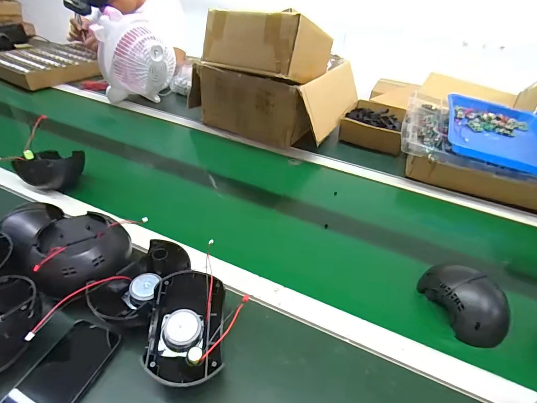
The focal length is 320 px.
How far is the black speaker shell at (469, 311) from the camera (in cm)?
48.1
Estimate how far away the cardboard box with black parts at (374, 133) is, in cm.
97.6
